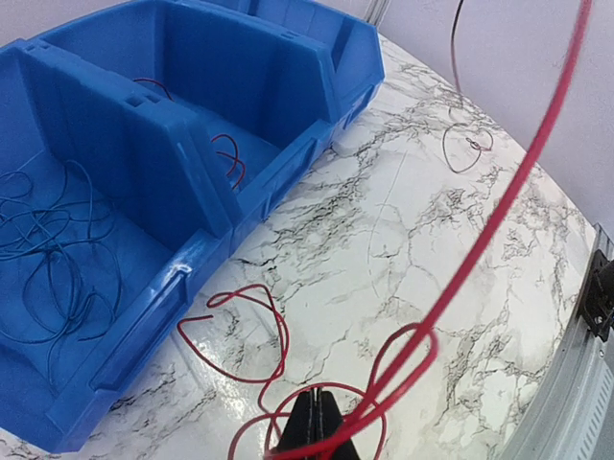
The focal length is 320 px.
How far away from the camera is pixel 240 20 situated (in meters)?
0.23

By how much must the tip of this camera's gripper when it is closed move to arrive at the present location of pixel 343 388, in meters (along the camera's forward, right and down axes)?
(0.107, 0.020, 0.048)

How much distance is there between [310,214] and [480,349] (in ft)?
0.63

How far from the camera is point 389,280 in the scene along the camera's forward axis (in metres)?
0.26

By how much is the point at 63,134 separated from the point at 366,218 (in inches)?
10.52

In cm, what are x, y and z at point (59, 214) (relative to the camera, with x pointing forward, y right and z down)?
(20.0, -20.0, -1.7)

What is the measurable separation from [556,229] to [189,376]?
20.09 inches

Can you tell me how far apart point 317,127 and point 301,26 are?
203 millimetres

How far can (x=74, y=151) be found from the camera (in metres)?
0.20

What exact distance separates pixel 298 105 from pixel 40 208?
23.6cm

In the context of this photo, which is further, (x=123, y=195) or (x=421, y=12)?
(x=421, y=12)

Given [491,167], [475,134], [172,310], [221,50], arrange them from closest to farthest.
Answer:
1. [172,310]
2. [221,50]
3. [491,167]
4. [475,134]

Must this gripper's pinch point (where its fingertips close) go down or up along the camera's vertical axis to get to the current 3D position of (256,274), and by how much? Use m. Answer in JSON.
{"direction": "up", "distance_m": 0.026}

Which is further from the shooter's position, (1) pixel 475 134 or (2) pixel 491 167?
(1) pixel 475 134

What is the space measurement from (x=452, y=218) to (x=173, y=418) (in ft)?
1.04

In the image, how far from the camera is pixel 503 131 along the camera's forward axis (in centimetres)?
53.7

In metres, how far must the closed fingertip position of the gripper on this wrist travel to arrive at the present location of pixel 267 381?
0.11

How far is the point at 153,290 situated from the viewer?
144 millimetres

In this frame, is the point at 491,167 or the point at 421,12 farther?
the point at 421,12

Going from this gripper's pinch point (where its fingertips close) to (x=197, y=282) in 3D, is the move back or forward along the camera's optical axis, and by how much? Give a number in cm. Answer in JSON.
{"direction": "forward", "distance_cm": 7.6}

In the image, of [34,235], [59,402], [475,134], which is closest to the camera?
[59,402]

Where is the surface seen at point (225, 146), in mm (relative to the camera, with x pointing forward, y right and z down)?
(292, -83, -86)

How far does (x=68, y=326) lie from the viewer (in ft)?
0.53

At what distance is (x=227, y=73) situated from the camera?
0.28 meters

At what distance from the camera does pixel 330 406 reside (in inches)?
3.14

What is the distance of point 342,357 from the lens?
21.2cm

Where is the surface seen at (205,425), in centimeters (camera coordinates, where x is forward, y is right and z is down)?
(16.3, -6.4, 11.3)
